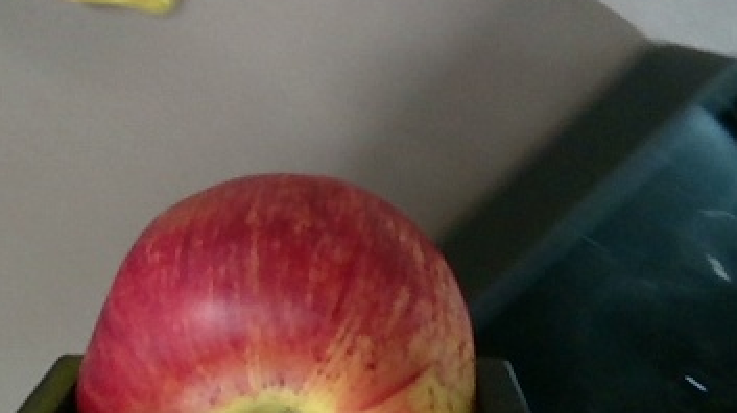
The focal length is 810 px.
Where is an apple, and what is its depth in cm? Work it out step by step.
Position in the image: (276, 389)
Edges: (78, 386), (472, 386)
Span in the image = 472 − 78 = 394 px
Real span ≈ 6.9 cm
Distance = focal length × real span / span in the image = 810 × 6.9 / 394 = 14.2 cm
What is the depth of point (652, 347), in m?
0.427
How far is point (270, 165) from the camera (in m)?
0.417
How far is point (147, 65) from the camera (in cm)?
40.5
